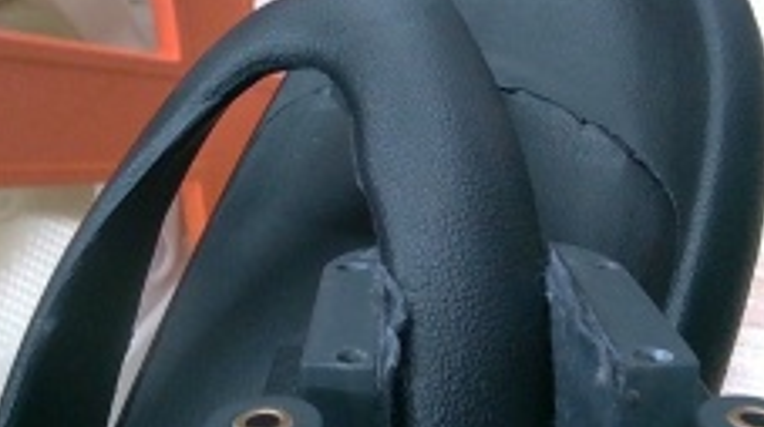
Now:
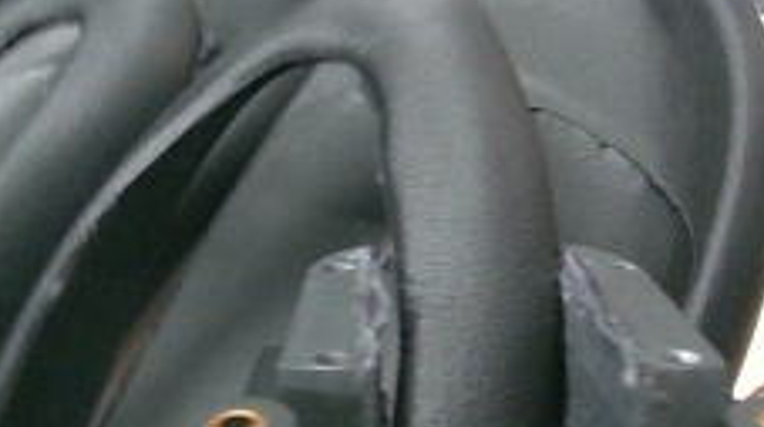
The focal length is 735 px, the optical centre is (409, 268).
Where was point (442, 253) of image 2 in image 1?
moved
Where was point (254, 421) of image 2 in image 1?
on the gripper
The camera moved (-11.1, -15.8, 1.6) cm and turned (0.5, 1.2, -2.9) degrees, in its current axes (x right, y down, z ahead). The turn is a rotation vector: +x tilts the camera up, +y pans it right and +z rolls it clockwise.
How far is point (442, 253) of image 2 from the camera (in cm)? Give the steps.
In image 1: it moved, so can't triangulate
Estimated depth ≈ 9.4 cm
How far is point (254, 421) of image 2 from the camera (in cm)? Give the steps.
In image 1: it moves with the camera, so can't triangulate
Estimated depth ≈ 7.0 cm
